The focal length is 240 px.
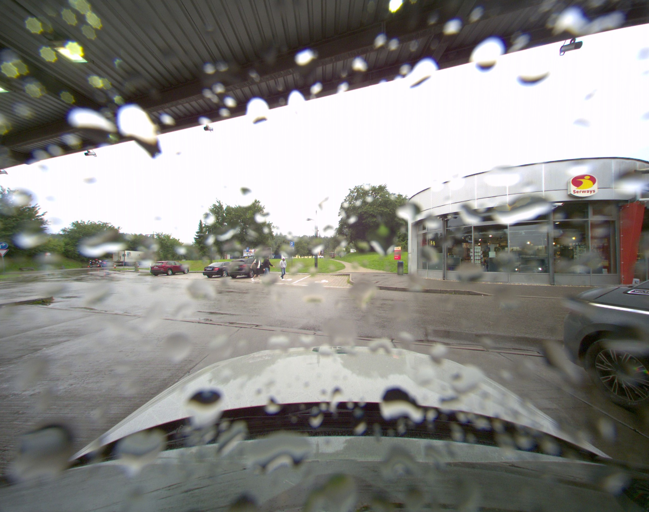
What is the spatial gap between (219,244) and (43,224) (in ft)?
96.0

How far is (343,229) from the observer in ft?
154

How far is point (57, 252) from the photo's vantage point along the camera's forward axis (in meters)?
48.6

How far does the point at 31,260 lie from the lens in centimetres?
4301

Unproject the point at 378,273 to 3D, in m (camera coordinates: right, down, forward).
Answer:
(3.85, 1.43, 18.82)

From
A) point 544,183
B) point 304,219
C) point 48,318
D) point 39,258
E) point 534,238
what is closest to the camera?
point 48,318

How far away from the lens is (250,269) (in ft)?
66.1

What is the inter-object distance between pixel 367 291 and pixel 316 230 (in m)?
13.6

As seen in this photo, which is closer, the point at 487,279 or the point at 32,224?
the point at 487,279

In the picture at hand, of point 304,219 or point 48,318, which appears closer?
point 48,318

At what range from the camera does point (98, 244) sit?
2198 inches

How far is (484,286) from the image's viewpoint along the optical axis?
10569mm

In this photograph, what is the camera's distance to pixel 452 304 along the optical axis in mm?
7546

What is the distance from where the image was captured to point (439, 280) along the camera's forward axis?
518 inches

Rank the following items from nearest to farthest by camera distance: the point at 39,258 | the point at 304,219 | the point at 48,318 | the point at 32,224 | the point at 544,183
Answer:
the point at 48,318 → the point at 544,183 → the point at 304,219 → the point at 32,224 → the point at 39,258

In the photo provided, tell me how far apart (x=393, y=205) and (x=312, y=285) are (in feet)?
106

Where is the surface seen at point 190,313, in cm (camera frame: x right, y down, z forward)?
(-391, 163, 686)

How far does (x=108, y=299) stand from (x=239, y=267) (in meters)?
10.4

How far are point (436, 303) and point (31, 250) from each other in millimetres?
64152

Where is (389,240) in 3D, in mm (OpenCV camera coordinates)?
(10273, -2391, 40966)

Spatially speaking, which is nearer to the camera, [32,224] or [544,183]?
[544,183]

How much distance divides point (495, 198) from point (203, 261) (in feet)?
142

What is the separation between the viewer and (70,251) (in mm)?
51550
